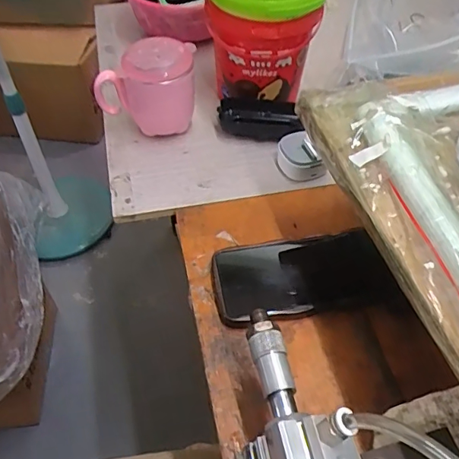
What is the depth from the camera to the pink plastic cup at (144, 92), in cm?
54.4
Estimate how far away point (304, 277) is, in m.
0.42
